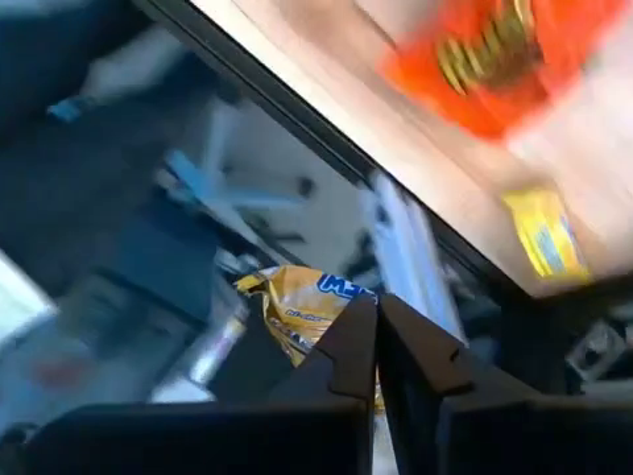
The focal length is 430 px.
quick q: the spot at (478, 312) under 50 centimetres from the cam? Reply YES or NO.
YES

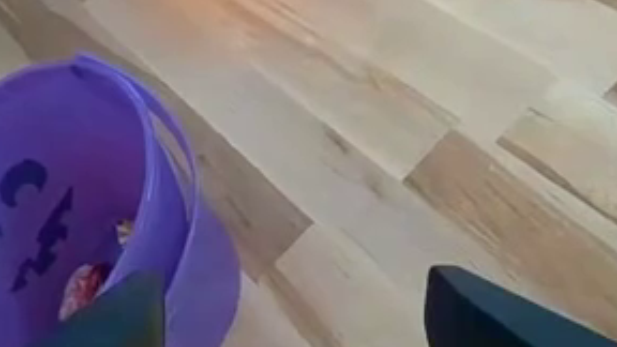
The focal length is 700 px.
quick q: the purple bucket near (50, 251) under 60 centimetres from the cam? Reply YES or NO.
YES

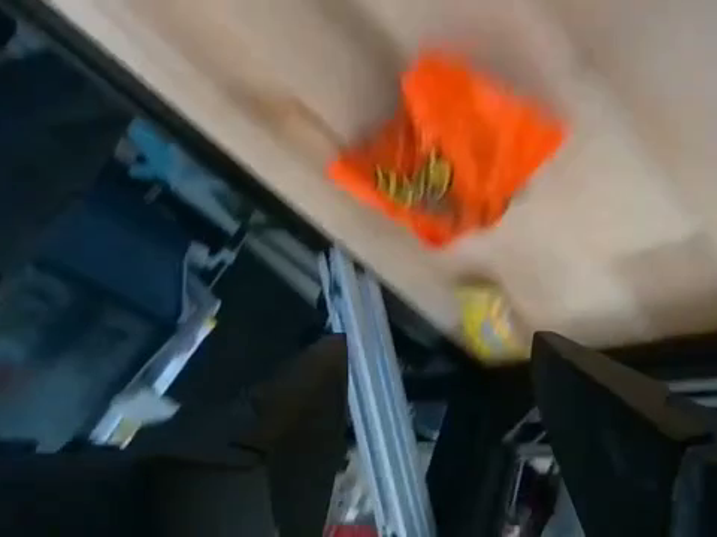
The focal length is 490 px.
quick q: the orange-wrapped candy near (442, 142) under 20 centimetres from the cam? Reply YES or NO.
YES

